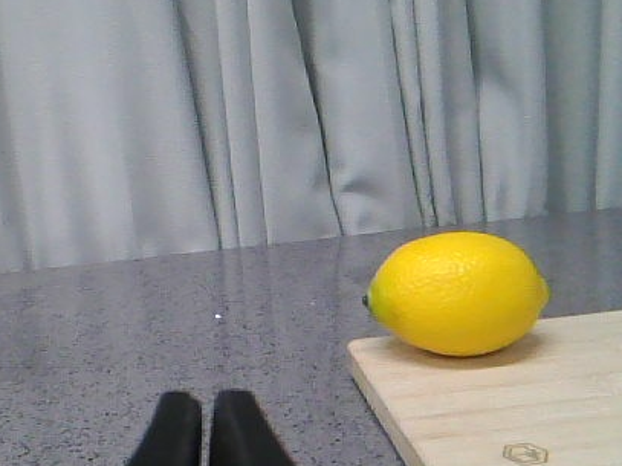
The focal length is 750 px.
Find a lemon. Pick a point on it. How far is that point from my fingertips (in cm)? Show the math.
Where the fingertips would meet: at (204, 444), depth: about 11.6 cm
Lemon: at (456, 292), depth: about 36.8 cm
Forward = object depth - fingertip depth = 36.8 - 11.6 = 25.2 cm
Right of the fingertips: about 12.2 cm
Down from the fingertips: about -0.3 cm
Total distance = sqrt(forward^2 + right^2 + down^2) = sqrt(25.2^2 + 12.2^2 + (-0.3)^2) = 28.0 cm
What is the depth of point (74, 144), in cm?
72.8
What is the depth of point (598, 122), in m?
0.75
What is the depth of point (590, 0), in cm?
72.5
